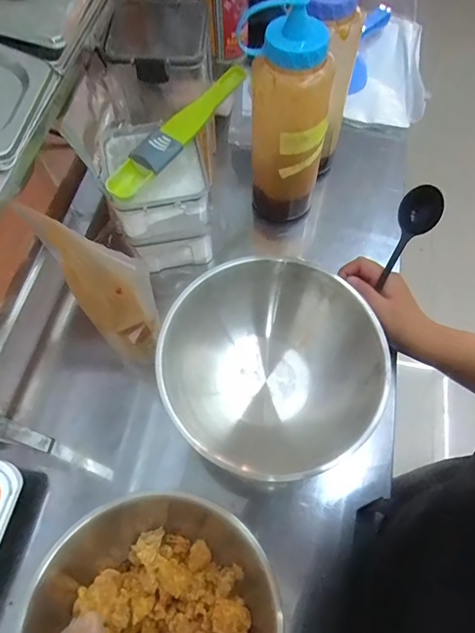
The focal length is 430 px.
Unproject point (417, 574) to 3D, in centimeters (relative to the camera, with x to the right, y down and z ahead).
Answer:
(15.7, 22.4, 35.6)

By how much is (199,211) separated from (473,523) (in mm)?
396

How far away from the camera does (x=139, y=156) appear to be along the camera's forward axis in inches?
17.82

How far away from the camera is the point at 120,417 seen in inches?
31.51

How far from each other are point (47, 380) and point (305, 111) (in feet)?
2.01

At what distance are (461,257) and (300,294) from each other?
0.20m

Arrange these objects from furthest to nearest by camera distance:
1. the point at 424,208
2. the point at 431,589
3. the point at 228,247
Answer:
the point at 228,247 → the point at 424,208 → the point at 431,589

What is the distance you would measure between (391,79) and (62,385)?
2.999ft

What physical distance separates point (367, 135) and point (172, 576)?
0.58 metres

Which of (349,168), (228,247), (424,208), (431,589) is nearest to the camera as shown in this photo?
(431,589)

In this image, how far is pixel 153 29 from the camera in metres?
0.60

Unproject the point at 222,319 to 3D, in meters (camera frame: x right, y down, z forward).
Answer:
(-0.015, 0.003, 0.429)

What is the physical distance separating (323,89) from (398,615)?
490 millimetres

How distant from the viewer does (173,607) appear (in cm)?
36.6

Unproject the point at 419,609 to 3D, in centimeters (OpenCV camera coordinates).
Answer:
(15.5, 24.9, 34.6)

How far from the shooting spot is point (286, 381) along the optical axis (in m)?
0.43

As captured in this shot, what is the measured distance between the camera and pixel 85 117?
470mm

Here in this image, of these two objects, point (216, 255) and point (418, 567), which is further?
point (216, 255)

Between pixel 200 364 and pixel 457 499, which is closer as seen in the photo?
pixel 457 499

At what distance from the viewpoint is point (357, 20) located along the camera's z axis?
0.45 metres

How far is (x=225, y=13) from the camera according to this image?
705 mm

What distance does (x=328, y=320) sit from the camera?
421mm

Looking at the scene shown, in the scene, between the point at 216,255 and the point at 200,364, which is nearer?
the point at 200,364
